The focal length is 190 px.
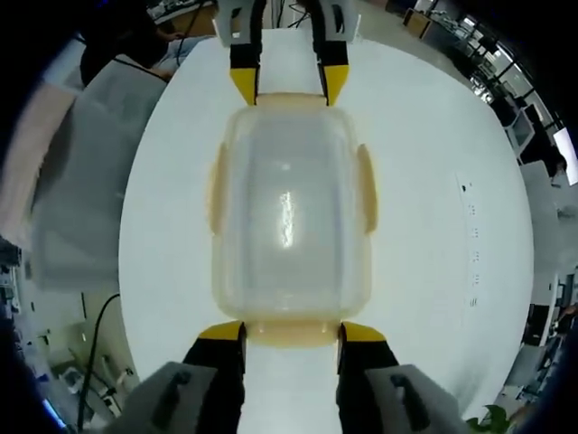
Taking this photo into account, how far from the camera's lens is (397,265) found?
214 millimetres

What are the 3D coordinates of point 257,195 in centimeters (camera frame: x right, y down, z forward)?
(-3.1, -3.4, 17.9)

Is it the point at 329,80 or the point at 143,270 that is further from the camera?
the point at 143,270

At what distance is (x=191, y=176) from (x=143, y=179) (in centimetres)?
9.6

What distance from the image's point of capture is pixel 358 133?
0.781ft

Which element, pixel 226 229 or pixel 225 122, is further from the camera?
pixel 225 122

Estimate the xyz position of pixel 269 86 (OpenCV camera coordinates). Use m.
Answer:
(-0.035, -0.242, 0.248)

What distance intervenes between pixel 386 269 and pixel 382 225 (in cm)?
5.6

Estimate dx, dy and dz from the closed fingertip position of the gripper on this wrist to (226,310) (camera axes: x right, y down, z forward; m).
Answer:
(-0.086, 0.037, 0.072)

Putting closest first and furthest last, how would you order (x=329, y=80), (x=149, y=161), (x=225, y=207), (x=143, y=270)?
(x=329, y=80)
(x=225, y=207)
(x=143, y=270)
(x=149, y=161)

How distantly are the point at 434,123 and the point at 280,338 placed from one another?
0.441 meters

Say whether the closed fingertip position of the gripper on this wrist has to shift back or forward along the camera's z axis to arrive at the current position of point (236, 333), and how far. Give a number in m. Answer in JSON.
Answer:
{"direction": "back", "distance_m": 0.040}

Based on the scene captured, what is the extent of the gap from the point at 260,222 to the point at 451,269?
0.291m

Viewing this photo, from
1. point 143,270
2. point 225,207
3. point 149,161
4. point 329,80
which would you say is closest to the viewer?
point 329,80

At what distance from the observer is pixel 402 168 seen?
0.764 feet

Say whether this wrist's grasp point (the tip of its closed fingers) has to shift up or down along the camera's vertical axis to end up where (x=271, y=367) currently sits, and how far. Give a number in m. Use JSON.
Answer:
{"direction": "down", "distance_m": 0.114}

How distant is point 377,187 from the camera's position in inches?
8.92

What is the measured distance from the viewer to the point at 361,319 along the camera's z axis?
20.4 centimetres

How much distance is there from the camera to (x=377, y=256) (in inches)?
8.45

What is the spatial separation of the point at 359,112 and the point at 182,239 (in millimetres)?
318

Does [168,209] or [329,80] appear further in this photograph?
[168,209]

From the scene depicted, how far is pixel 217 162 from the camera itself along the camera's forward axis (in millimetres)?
226

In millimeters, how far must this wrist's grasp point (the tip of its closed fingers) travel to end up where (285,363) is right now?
126

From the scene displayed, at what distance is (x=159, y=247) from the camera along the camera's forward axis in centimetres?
20.8

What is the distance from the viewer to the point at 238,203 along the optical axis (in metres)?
0.177

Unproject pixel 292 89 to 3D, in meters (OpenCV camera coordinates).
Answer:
(0.003, -0.230, 0.247)

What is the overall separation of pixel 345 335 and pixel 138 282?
0.269 m
